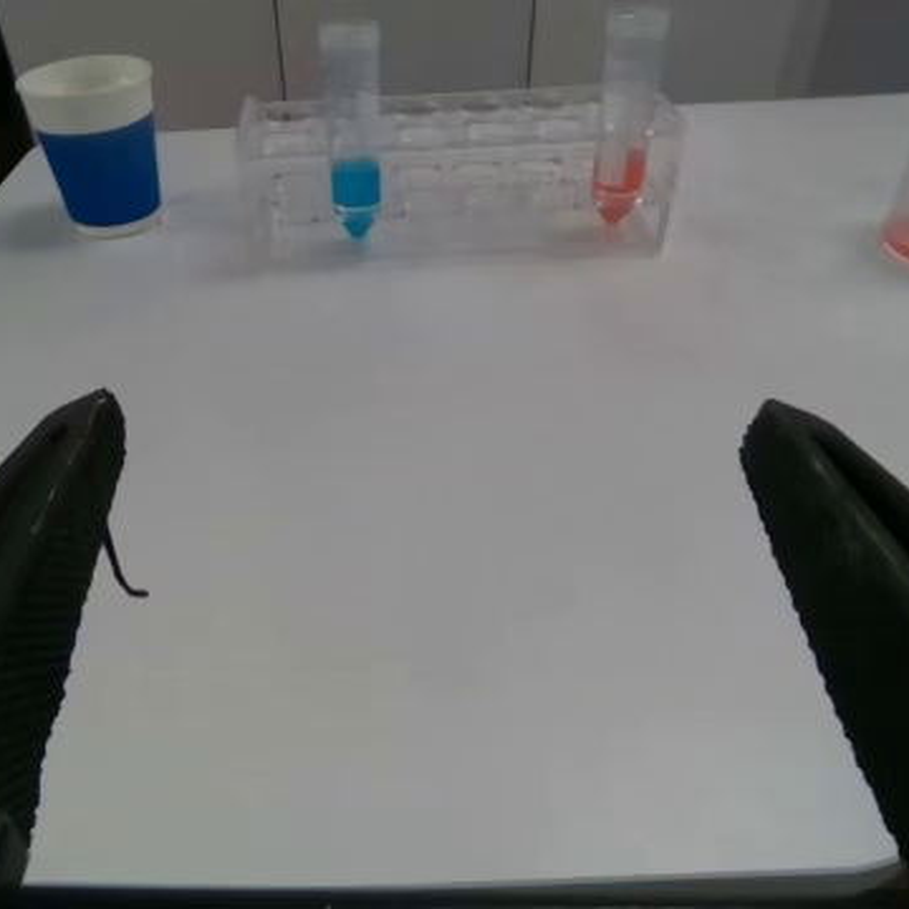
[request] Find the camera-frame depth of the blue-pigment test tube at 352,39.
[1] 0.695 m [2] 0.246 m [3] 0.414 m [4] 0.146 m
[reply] 3
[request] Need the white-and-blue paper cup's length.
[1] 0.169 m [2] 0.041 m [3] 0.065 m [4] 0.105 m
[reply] 4
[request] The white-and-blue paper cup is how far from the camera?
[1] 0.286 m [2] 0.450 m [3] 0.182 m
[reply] 2
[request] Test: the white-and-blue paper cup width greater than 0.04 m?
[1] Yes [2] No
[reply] 1
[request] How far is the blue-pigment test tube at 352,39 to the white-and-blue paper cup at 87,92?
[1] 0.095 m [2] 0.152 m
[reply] 2
